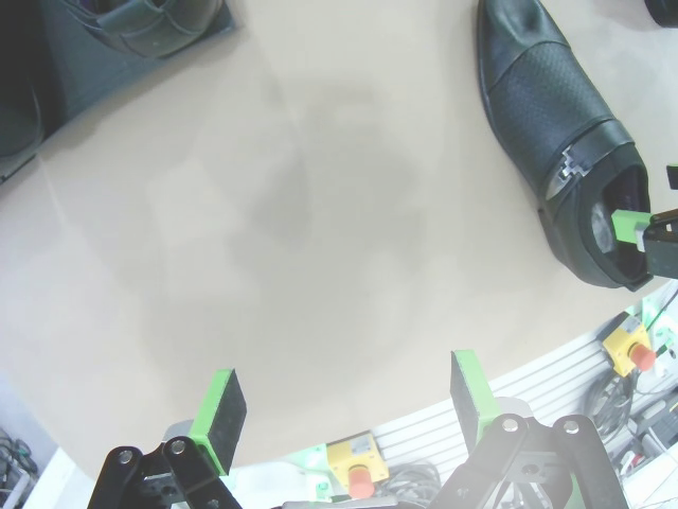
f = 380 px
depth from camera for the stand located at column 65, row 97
About 20.2 cm from the camera.

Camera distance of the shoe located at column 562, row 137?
About 23.8 cm from the camera.

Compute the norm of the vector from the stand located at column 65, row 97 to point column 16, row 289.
About 23.7 cm, straight-line.

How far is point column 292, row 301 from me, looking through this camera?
About 33.4 cm.

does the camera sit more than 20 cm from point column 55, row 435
yes

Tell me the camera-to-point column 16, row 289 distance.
Roughly 30.6 cm from the viewpoint.

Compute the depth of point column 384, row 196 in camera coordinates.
30.9 cm or so.

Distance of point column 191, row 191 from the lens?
I'd estimate 29.5 cm.

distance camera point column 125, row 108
26.7 cm from the camera.

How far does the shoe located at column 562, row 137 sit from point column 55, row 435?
Best guess: 64.7 cm.

